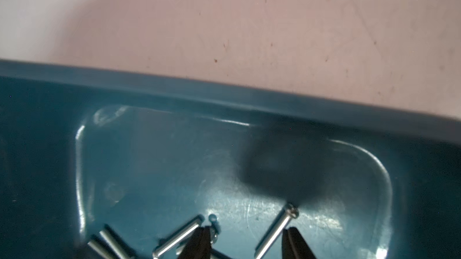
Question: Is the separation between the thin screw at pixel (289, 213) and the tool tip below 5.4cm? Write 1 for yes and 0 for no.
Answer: 1

